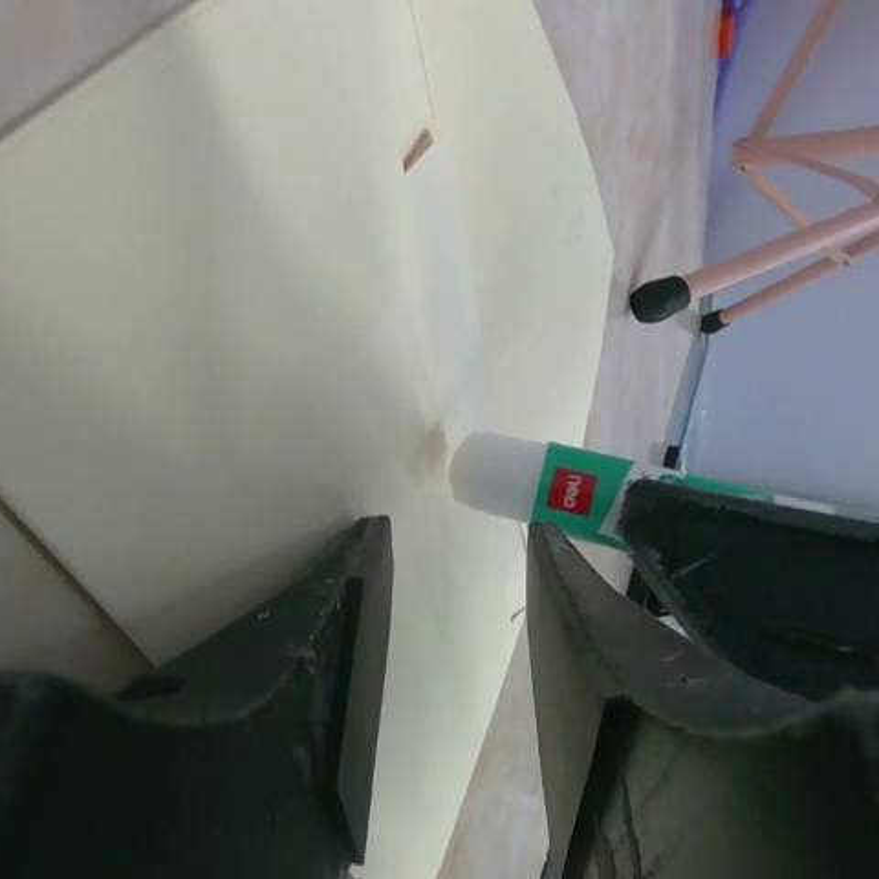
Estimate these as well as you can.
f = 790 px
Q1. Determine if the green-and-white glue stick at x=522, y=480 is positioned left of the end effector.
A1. nope

